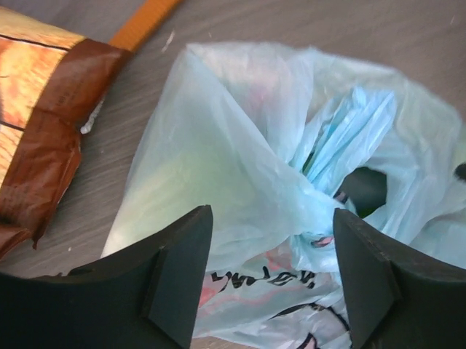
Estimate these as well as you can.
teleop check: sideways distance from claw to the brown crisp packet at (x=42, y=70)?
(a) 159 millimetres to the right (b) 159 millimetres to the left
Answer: b
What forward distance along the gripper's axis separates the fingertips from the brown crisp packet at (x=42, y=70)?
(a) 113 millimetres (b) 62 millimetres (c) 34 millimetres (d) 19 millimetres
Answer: a
